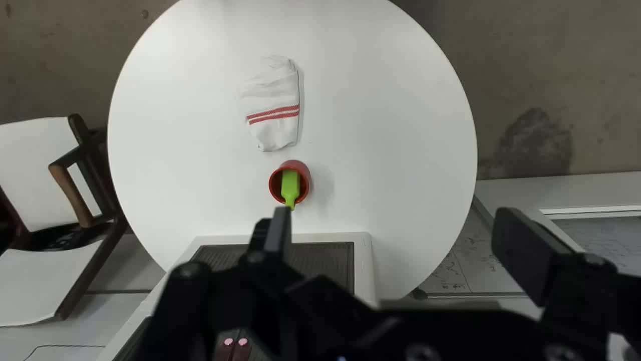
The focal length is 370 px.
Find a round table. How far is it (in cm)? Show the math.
Pixel: (385, 126)
Edge pixels: (108, 151), (476, 151)
Size in pixels = 476 - 108 = 368 px
Actual size ≈ 88.9 cm
Depth = focal length · actual size / size in pixels = 370 · 88.9 / 368 = 89.4 cm
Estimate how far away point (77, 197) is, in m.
1.27
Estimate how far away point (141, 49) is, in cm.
83.1
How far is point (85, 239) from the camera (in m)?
1.60
